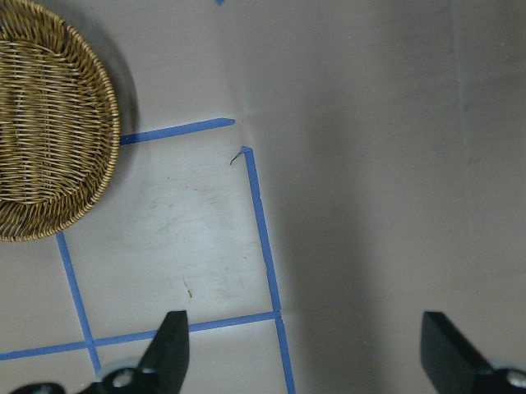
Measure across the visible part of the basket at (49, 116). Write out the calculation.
True span ≈ 21.6 cm
Opposite edges: (60, 17), (60, 231)
Apparent span = 231 - 17 = 214 px
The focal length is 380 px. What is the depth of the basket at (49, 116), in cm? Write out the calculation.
Distance from the camera = focal length · true span / apparent span = 380 · 21.6 / 214 = 38.4 cm
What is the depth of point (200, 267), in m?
0.453
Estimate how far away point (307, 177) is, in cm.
43.2
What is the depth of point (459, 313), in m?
0.458
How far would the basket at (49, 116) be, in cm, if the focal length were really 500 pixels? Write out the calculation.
Distance from the camera = focal length · true span / apparent span = 500 · 21.6 / 214 = 50.5 cm
